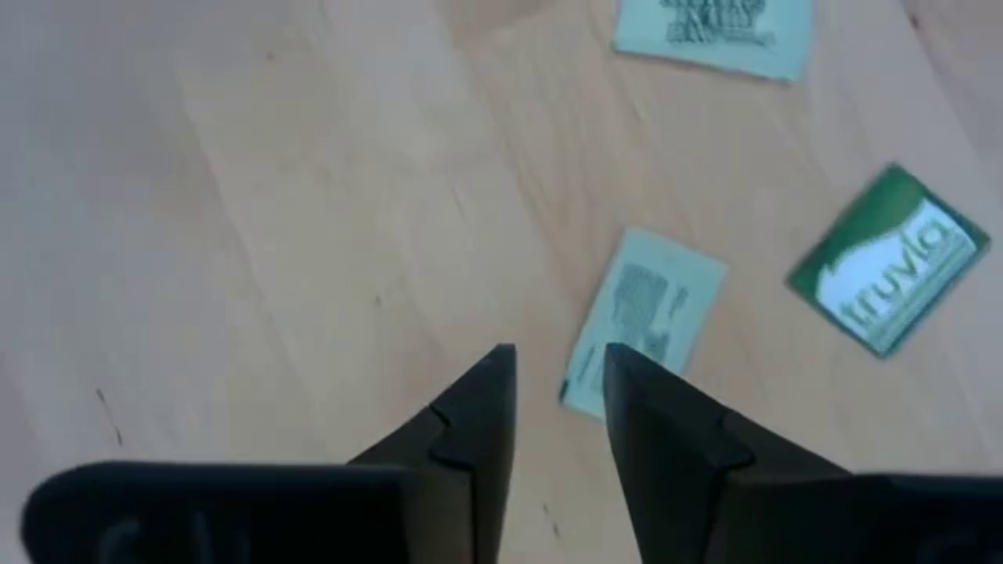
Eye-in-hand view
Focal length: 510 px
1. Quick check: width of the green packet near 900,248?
roughly 5.3 cm
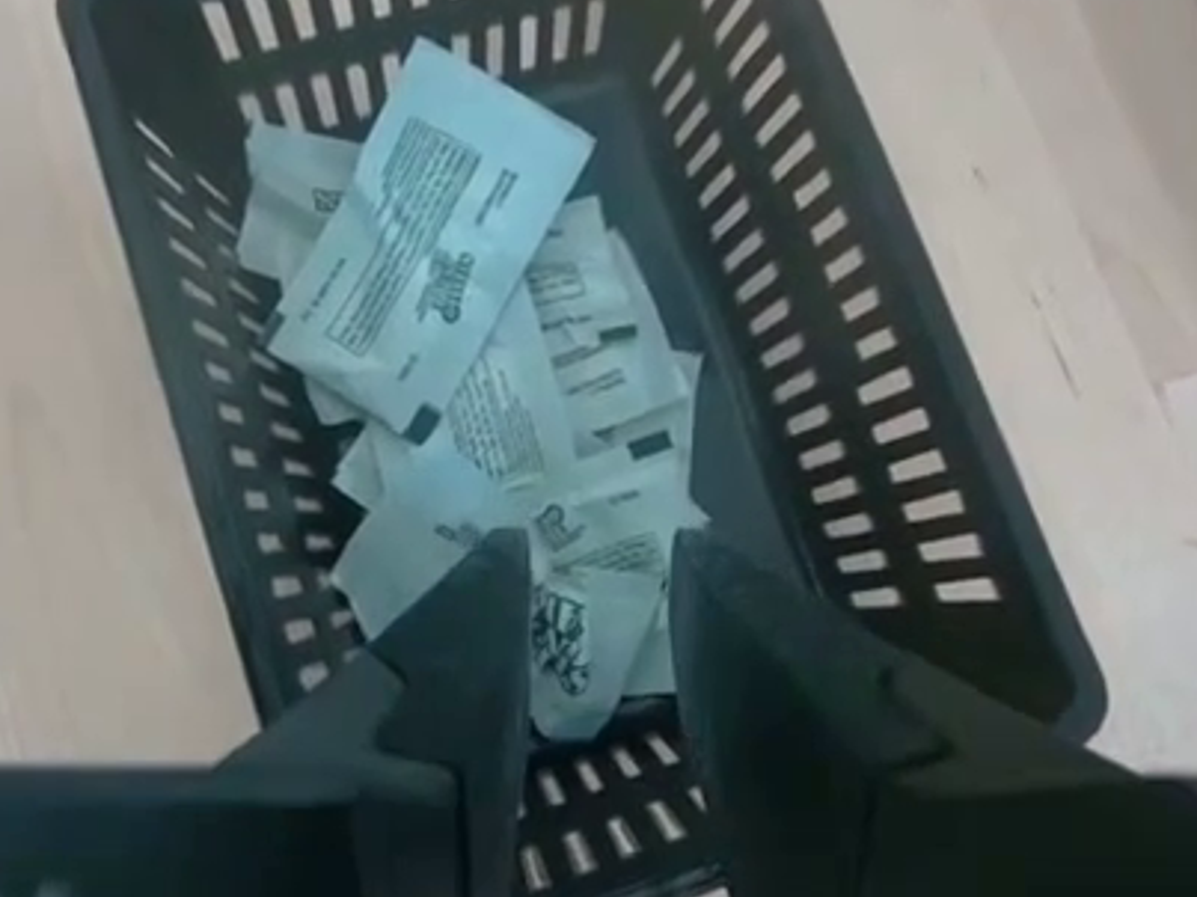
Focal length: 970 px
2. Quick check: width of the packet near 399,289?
roughly 3.4 cm
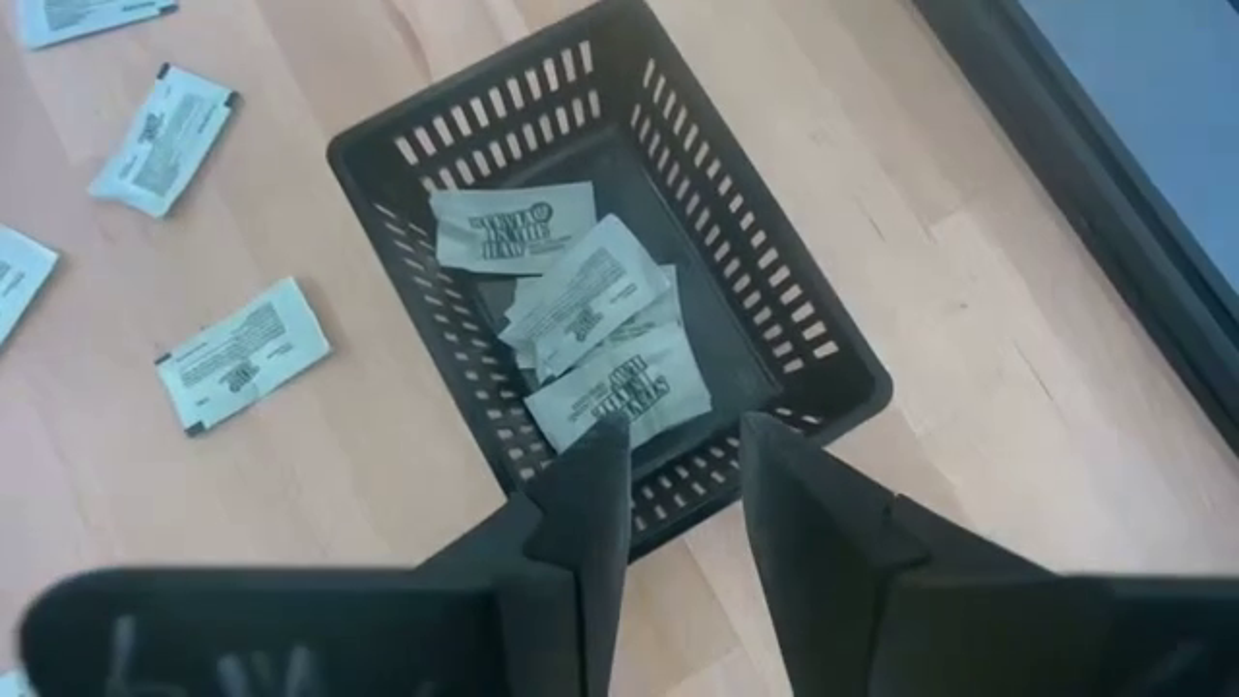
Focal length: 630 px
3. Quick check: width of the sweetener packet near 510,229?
roughly 3.2 cm
